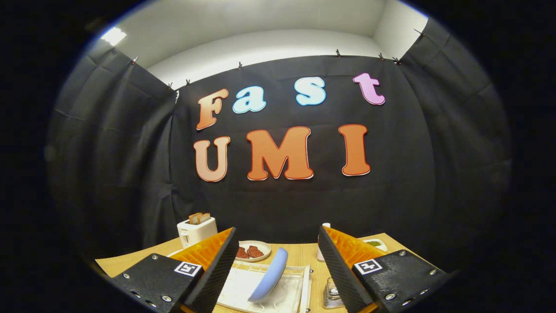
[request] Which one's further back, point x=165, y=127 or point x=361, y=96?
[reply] point x=165, y=127
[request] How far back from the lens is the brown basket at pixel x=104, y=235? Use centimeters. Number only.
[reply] not in the image
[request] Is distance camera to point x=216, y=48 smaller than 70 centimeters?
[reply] no
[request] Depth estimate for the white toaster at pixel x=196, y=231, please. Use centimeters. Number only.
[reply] 51.5
